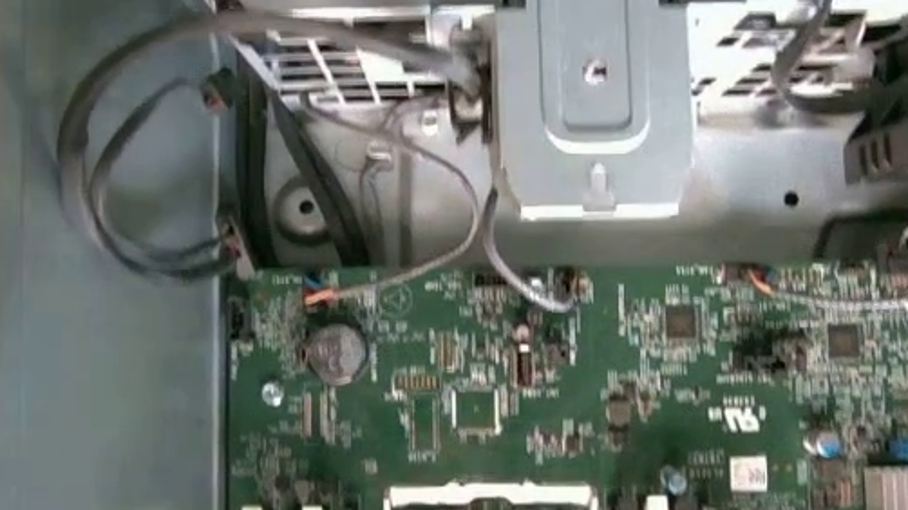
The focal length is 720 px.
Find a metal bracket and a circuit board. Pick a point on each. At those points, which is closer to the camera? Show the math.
Metal bracket: at (592, 91), depth ≈ 17.8 cm
Circuit board: at (724, 400), depth ≈ 25.3 cm
Comparison: 17.8 < 25.3
Answer: metal bracket
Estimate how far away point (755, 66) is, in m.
0.230
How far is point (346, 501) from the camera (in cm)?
24.9
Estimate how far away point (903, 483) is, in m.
0.243
